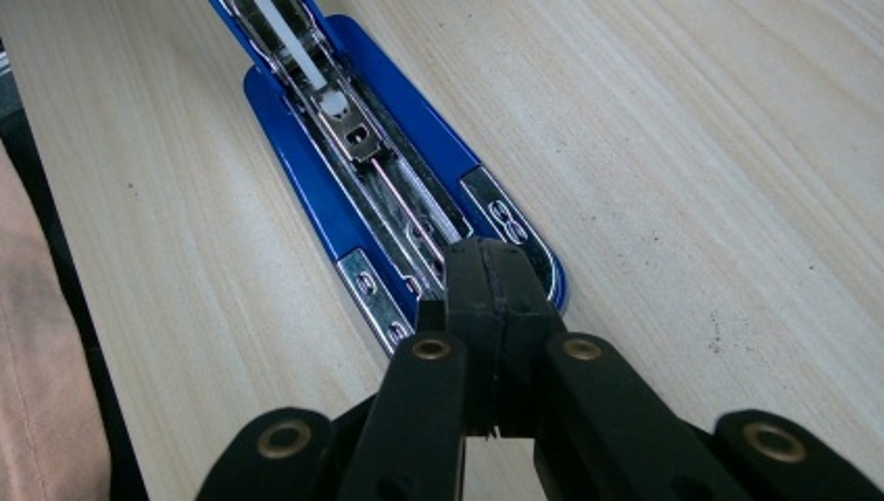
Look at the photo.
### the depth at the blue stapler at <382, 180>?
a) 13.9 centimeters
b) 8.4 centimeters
a

